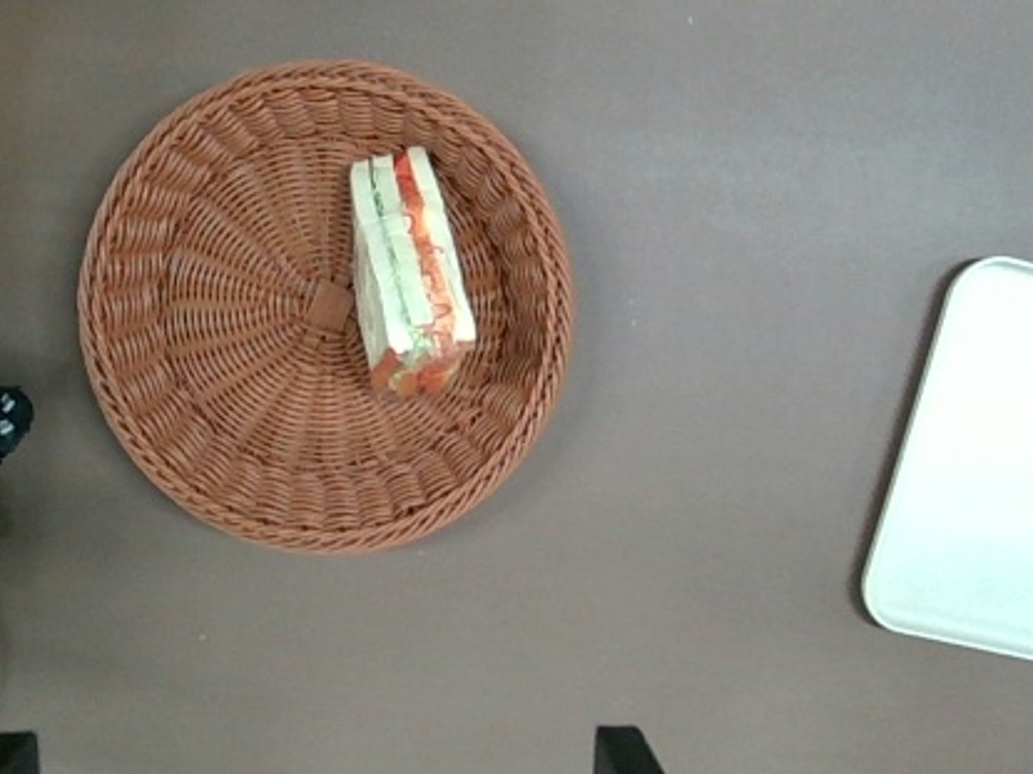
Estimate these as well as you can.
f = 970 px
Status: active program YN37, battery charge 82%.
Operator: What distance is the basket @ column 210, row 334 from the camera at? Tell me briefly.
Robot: The camera is separated from the basket @ column 210, row 334 by 0.612 m.
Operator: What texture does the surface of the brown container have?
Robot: The brown container has a woven texture.
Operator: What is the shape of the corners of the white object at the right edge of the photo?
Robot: The visible corners of the white object are rounded.
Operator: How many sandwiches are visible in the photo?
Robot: There is one sandwich visible.
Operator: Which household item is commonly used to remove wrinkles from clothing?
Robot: A clothes iron
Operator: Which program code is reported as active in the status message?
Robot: The active program code is YN37.
